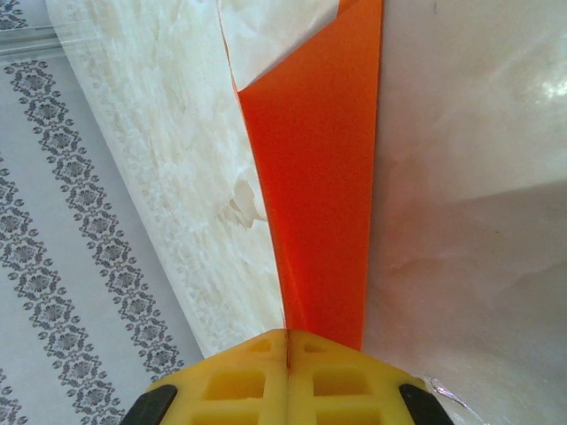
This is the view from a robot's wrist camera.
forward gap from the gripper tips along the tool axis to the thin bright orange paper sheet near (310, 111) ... 4.8 cm
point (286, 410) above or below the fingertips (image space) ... below
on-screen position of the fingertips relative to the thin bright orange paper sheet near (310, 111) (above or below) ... below
